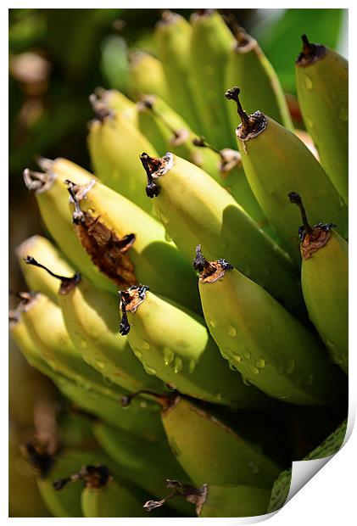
**Need depth of the banana bunch at <192, 281> from the camera. Use mm.**
~687 mm.

**Longest visible extent of the banana stem at <303, 211>, in mm?**
~24 mm.

